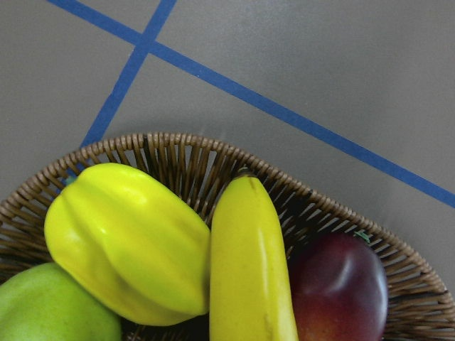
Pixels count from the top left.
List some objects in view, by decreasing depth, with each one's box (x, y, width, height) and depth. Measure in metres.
- brown wicker basket: [0, 132, 455, 209]; 0.194 m
- green apple: [0, 263, 122, 78]; 0.143 m
- yellow banana: [210, 168, 89, 173]; 0.123 m

